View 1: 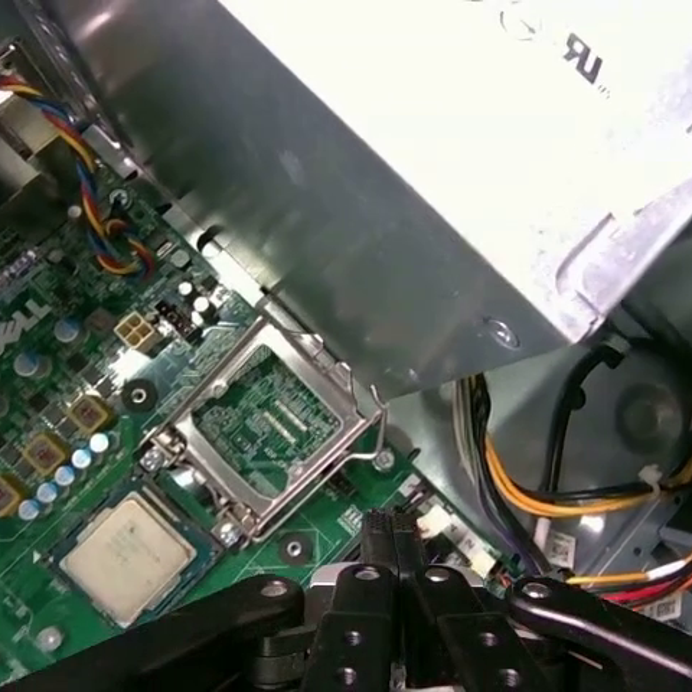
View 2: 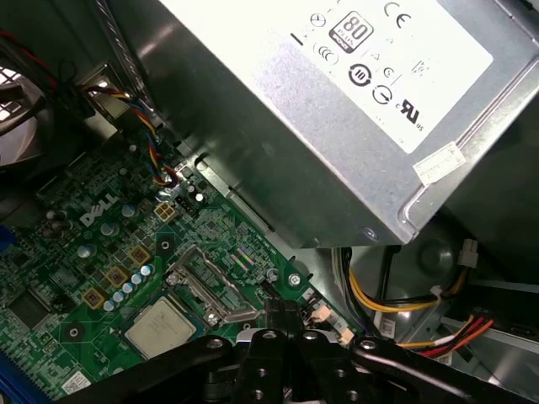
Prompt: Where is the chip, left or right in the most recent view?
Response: Left.

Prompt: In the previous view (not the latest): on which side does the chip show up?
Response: Left.

